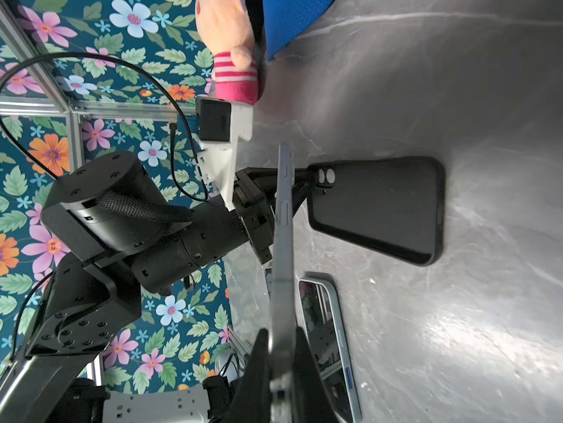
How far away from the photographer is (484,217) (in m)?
0.142

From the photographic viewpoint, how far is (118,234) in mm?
176

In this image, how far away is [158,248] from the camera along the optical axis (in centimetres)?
21.4

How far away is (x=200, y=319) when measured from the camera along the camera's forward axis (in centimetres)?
83.5

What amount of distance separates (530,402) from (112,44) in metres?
0.808

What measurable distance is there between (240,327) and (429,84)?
70.7cm

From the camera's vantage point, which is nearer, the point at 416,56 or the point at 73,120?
the point at 416,56

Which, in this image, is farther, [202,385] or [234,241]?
[202,385]

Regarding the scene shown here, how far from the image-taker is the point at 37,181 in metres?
0.674

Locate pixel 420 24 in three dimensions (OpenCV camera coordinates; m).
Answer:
(0.094, -0.119, 0.158)

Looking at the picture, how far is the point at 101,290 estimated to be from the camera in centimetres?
20.2

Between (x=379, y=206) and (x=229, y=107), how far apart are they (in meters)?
0.150

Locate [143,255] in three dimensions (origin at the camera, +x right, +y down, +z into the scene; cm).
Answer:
(-12.3, 3.6, 21.1)

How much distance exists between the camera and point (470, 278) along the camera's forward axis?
154 millimetres

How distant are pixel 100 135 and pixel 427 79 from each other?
36.32 inches

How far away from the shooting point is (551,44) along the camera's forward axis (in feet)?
0.358

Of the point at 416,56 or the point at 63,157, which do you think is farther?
the point at 63,157
